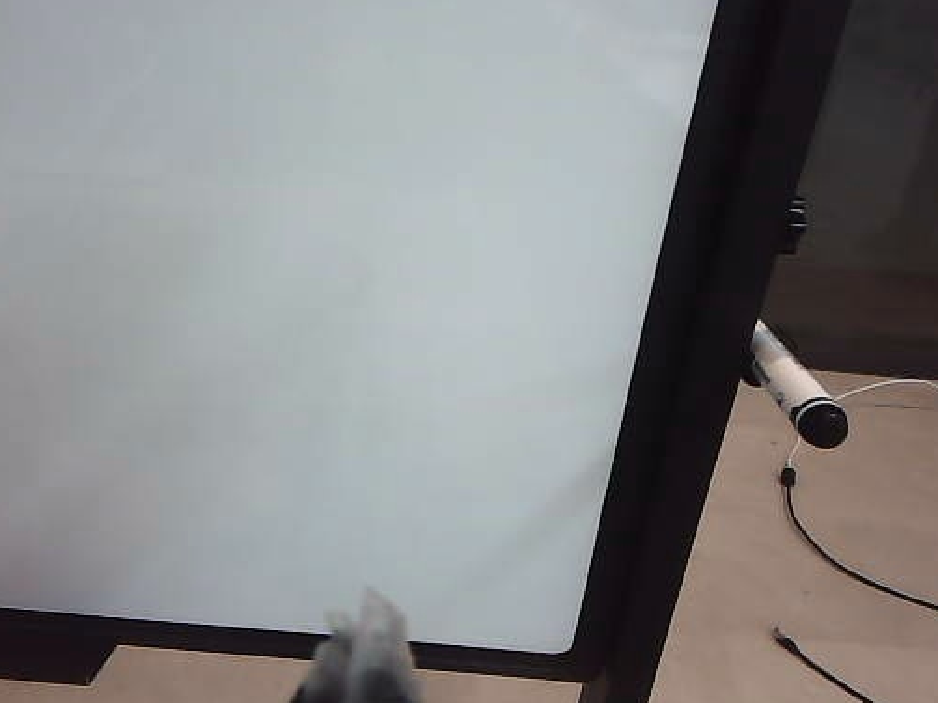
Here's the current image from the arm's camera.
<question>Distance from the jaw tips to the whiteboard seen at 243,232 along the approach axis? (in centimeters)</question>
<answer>About 21.4 cm along the axis.</answer>
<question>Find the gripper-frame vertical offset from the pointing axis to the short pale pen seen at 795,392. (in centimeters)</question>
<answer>You'd move 8.4 cm down.</answer>
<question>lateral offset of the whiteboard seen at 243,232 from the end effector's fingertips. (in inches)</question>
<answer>Around 2.6 in left.</answer>
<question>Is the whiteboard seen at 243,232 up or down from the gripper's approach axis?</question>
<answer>Move the gripper down.</answer>
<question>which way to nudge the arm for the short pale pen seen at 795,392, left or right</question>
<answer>Right.</answer>
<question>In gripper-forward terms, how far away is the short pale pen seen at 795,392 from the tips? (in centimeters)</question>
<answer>Around 16.5 cm forward.</answer>
